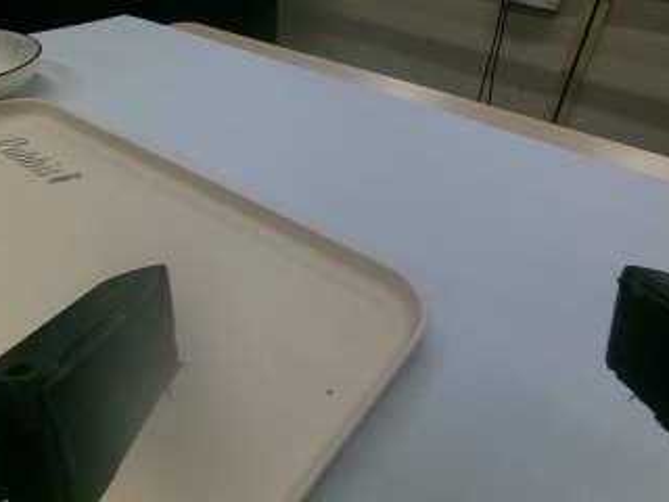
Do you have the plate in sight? Yes.
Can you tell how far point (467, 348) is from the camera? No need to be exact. Roughly 20 centimetres.
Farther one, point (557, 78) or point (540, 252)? Point (557, 78).
